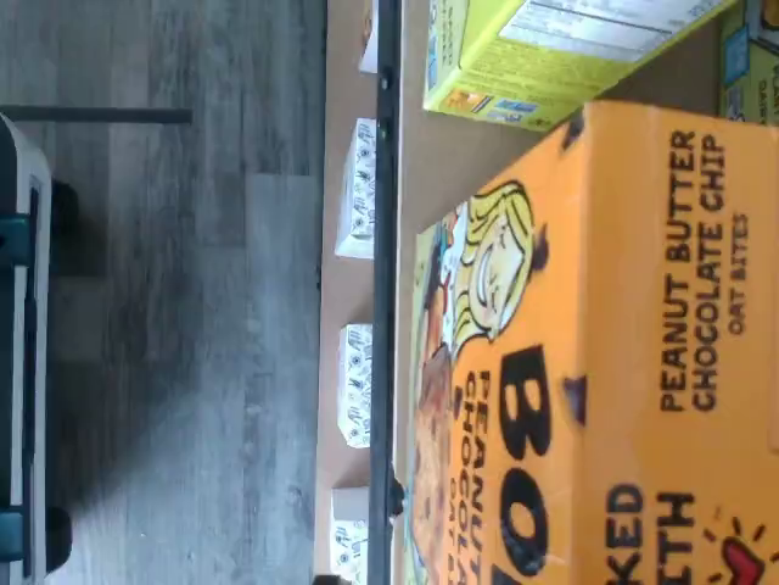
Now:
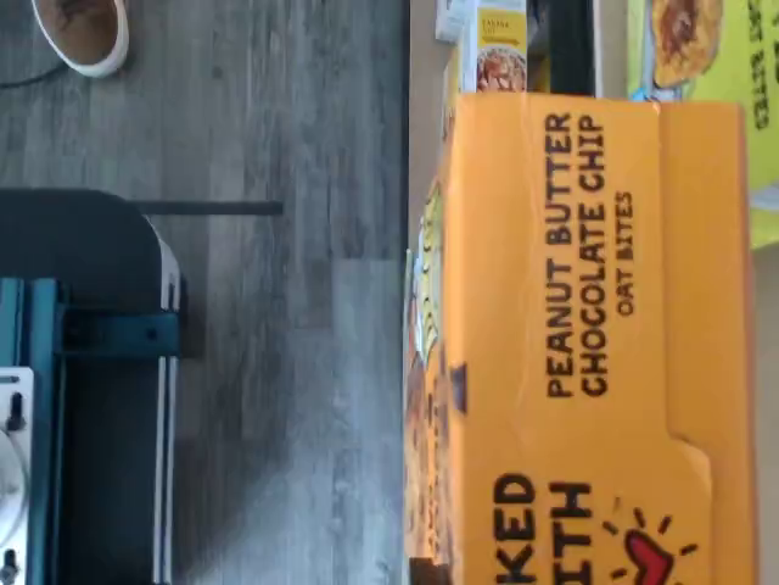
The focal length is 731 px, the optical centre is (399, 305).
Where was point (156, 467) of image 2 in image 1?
[14, 384]
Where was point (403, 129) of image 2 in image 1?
[324, 33]
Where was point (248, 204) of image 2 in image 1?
[153, 111]
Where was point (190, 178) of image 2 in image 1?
[89, 82]
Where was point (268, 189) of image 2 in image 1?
[175, 96]
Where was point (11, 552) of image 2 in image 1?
out of view
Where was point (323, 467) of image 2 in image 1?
[234, 391]
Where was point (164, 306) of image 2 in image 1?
[23, 211]
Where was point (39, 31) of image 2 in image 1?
out of view
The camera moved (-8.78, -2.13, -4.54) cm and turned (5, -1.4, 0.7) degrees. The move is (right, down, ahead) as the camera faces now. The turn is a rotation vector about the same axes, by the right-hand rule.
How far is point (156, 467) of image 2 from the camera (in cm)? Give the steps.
Match in image 1: (14, 384)
Lens distortion: small
With the camera's turn undone = (14, 384) rotated by (-5, 1.4, -0.7) degrees = (33, 453)
Disparity in x = 33 - 156 = -123 px
Pixels from centre = 33 - 399 = -366 px
Depth = (focal length * move right - pixels from centre * move ahead) / disparity = (731 * (-8.78) - (-366) * (-4.54)) / (-123) = (-6418.18 - 1661.64) / (-123) = -8079.82 / (-123) = 65.7 cm
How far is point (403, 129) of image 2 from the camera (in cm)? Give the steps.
Match in image 1: (324, 33)
Lens distortion: small
With the camera's turn undone = (324, 33) rotated by (-5, 1.4, -0.7) degrees = (341, 105)
Disparity in x = 341 - 403 = -62 px
Pixels from centre = 341 - 399 = -58 px
Depth = (focal length * move right - pixels from centre * move ahead) / disparity = (731 * (-8.78) - (-58) * (-4.54)) / (-62) = (-6418.18 - 263.32) / (-62) = -6681.5 / (-62) = 107.8 cm
